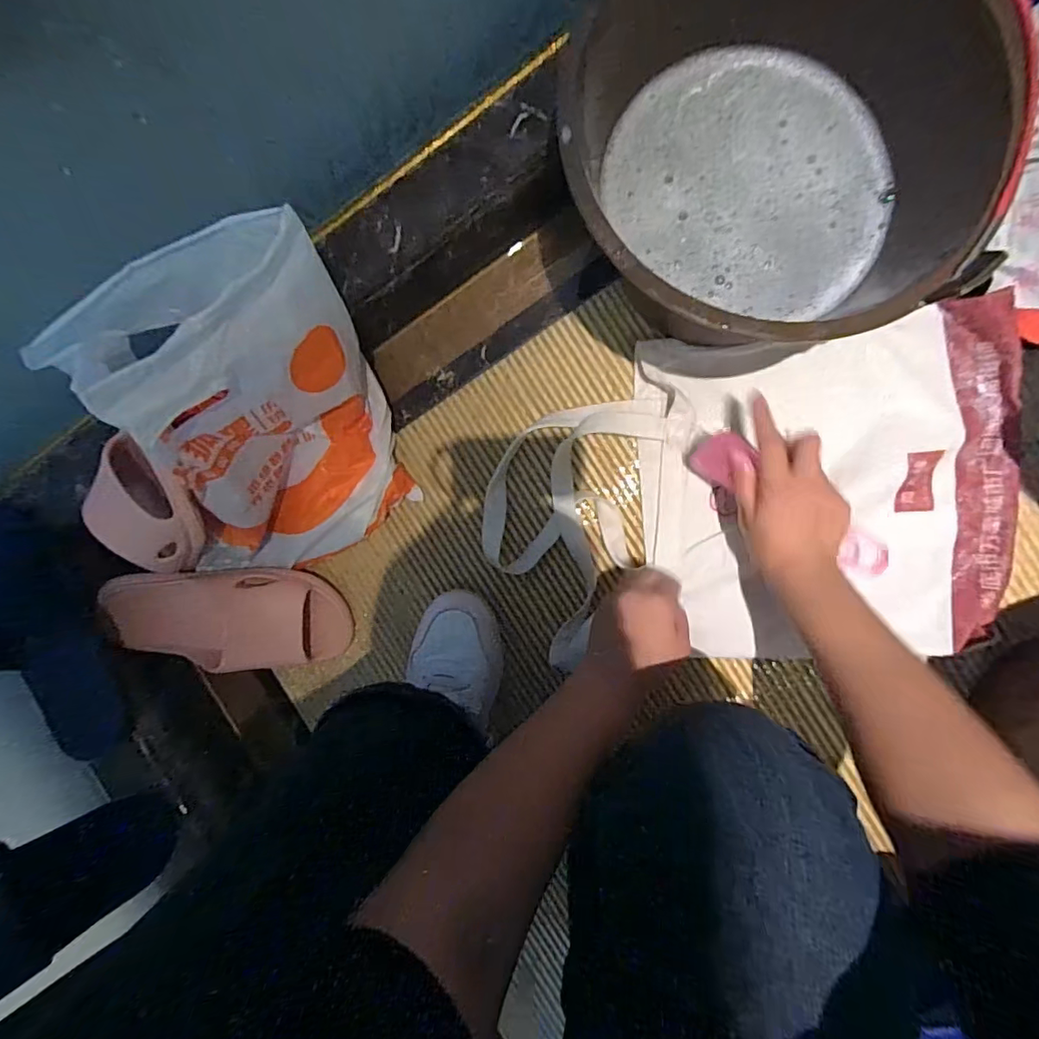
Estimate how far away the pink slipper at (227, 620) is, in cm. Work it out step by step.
Edge pixels: (109, 625), (353, 615)
Actual size across the line of sight ≈ 26.6 cm
Size in the image = sqrt((353 - 109)^2 + (625 - 615)^2) = 244 px
Focal length ≈ 530 px
Depth = focal length * actual size / size in the image = 530 * 26.6 / 244 = 57.8 cm
